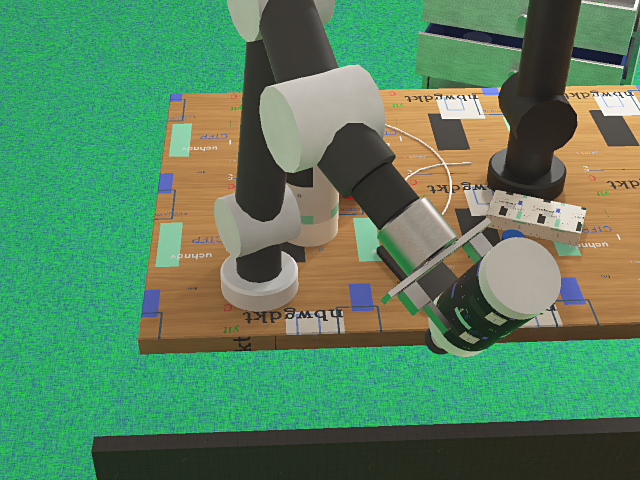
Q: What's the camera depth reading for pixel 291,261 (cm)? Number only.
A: 134
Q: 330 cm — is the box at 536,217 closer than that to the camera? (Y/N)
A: Y
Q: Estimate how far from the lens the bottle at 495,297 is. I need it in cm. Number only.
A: 76
